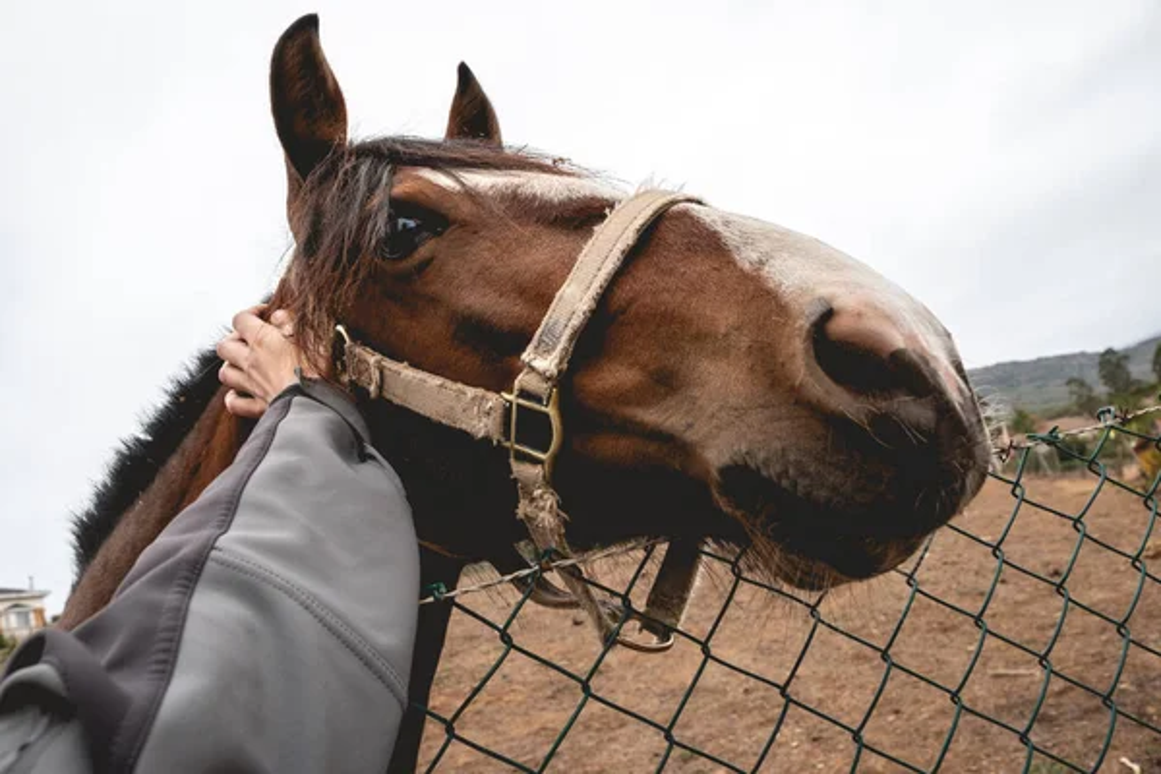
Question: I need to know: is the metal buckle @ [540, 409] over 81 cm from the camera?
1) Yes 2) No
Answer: 2

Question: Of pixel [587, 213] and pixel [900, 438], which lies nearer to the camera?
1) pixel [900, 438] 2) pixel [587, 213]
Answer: 1

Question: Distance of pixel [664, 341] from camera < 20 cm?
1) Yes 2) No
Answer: 2

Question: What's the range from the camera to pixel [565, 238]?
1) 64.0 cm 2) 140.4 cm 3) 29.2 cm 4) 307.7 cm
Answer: 1

